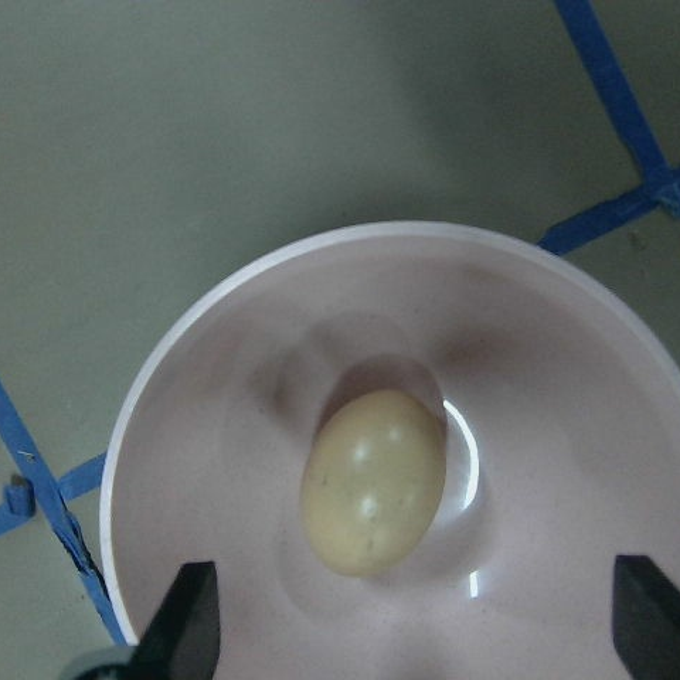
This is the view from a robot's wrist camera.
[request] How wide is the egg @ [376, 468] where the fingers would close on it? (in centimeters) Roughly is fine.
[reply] 4 centimeters
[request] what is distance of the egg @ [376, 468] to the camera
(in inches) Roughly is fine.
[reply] 7 inches
